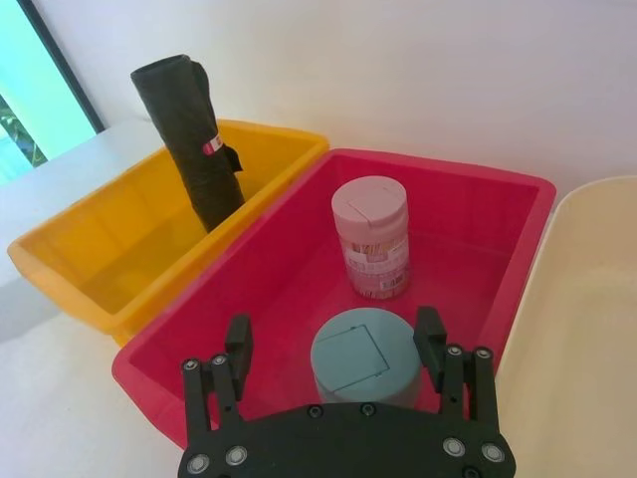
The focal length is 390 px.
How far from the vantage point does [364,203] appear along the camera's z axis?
252mm

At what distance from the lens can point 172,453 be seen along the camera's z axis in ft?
0.80

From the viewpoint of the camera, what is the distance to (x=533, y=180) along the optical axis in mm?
257

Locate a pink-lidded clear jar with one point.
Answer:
[370, 238]

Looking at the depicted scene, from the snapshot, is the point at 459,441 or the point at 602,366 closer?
the point at 459,441

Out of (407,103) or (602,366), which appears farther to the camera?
(407,103)

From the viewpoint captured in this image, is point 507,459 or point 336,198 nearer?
point 507,459

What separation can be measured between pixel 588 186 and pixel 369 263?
14.3 cm

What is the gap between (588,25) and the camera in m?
0.25

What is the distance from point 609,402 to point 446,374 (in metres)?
0.14

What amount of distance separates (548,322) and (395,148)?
0.710 ft

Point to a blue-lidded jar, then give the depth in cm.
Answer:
(360, 359), 16.6 cm

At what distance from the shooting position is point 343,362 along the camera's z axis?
169mm

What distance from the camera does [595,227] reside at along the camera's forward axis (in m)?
0.26

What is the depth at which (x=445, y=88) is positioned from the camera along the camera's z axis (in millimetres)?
329

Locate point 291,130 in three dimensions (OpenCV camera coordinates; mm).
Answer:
(-28, -105, 379)

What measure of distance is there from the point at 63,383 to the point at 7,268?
0.20 meters

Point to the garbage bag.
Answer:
(196, 139)

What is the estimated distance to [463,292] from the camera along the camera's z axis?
0.933 ft

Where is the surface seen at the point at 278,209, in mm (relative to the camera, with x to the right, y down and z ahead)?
(-31, -22, 290)
